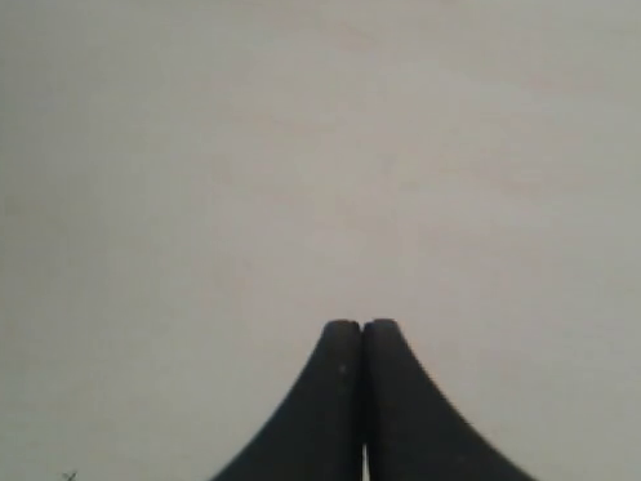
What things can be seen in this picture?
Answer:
Dark gripper fingers, a pale surface, a small dark mark
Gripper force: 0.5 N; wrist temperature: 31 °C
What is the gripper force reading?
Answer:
0.5 N
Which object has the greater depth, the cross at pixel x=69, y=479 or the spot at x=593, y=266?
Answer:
The cross at pixel x=69, y=479
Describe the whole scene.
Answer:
Two dark gripper fingers reach up from the bottom of the view, with their tips close together. Behind them is a pale, mostly plain surface with faint blotchy streaks. A tiny dark mark sits near the bottom left corner.
